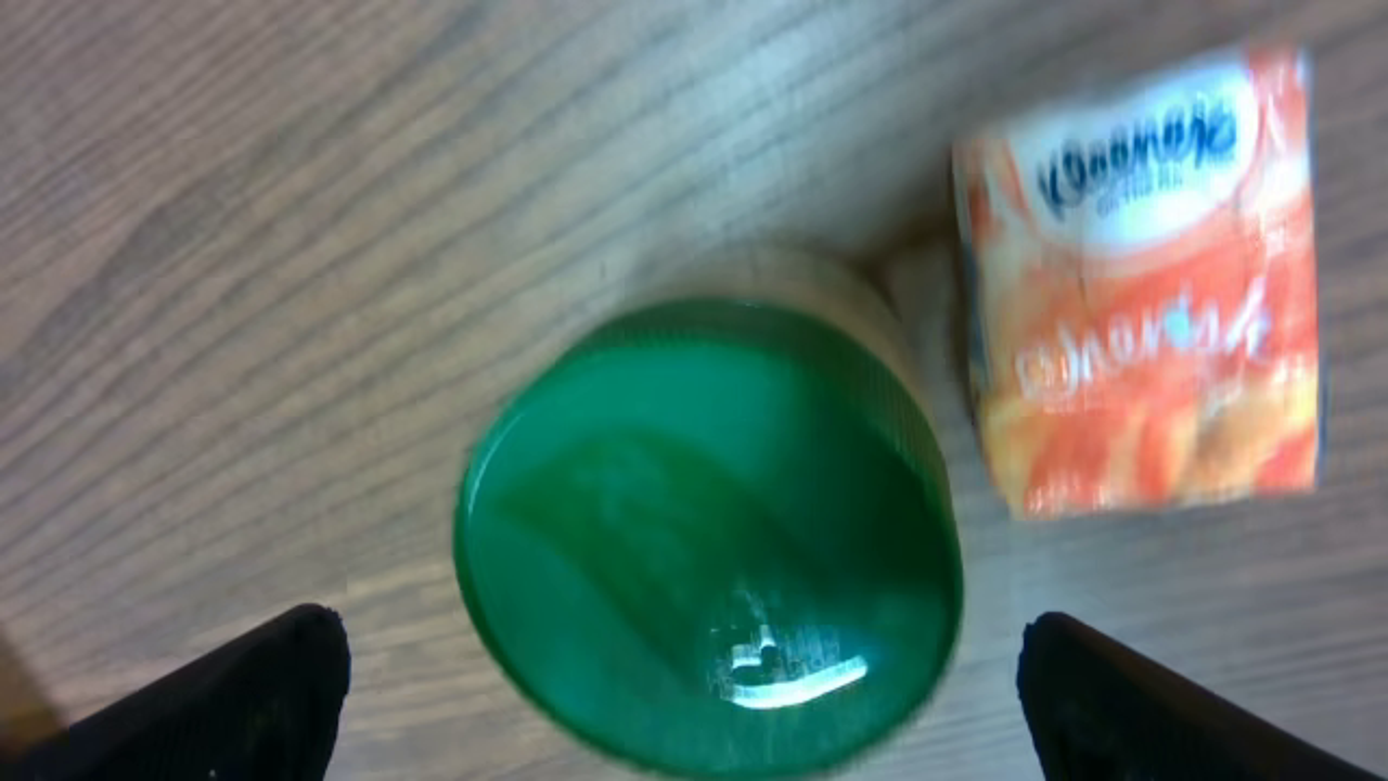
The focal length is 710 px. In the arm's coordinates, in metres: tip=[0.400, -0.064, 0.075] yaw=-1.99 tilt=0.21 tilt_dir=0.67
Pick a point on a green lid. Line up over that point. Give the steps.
Green lid: at (705, 545)
Where the gripper would land: (686, 646)
Error right in the picture ≈ 0.003 m
Error up in the picture ≈ 0.018 m
Picture right, in the arm's axes = (cos(yaw), sin(yaw)) = (cos(-1.99), sin(-1.99)) = (-0.407, -0.913)
Picture up, in the arm's axes = (-sin(yaw), cos(yaw)) = (0.913, -0.407)
Move = error right * picture right + error up * picture up = 0.003 * (-0.407, -0.913) + 0.018 * (0.913, -0.407) = (0.015, -0.010) m
Goal = tip + move = (0.400, -0.064) + (0.015, -0.010) = (0.415, -0.074) m
Length of the move = sqrt(0.015^2 + (-0.010)^2) = 0.018 m
Lined up before moving (within 0.02 m)? 0.018 < 0.02, so yes
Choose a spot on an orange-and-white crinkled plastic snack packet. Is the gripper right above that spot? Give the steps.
Orange-and-white crinkled plastic snack packet: at (1135, 191)
Where the gripper would land: (686, 646)
Error right in the picture ≈ 0.064 m
Error up in the picture ≈ 0.057 m
Picture right, in the arm's axes = (cos(yaw), sin(yaw)) = (cos(-1.99), sin(-1.99)) = (-0.407, -0.913)
Picture up, in the arm's axes = (-sin(yaw), cos(yaw)) = (0.913, -0.407)
Move = error right * picture right + error up * picture up = 0.064 * (-0.407, -0.913) + 0.057 * (0.913, -0.407) = (0.026, -0.082) m
Goal = tip + move = (0.400, -0.064) + (0.026, -0.082) = (0.426, -0.146) m
Length of the move = sqrt(0.026^2 + (-0.082)^2) = 0.086 m
Lined up (within 0.02 m)? 0.086 >= 0.02, so no
